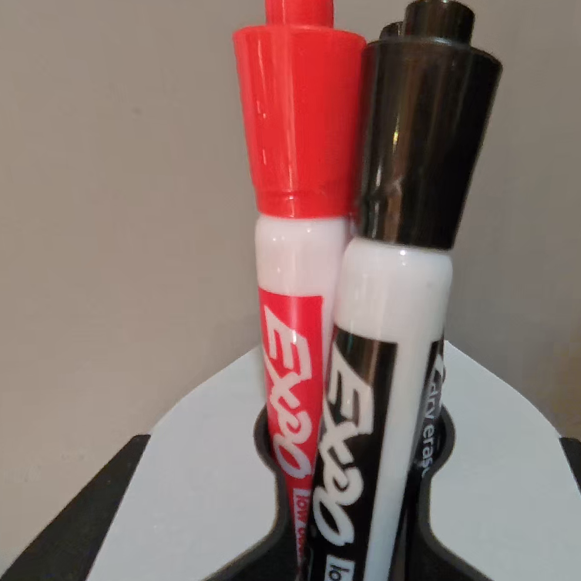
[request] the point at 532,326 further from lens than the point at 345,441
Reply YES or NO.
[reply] YES
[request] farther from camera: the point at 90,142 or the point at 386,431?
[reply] point at 90,142
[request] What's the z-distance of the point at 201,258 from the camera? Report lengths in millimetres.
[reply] 145
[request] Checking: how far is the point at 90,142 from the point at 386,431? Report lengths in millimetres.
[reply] 115
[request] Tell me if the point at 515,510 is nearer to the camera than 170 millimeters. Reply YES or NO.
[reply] YES
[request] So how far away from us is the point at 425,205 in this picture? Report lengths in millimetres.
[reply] 63
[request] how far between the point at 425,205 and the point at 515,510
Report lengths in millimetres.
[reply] 50
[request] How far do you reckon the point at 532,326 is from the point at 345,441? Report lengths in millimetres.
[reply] 92
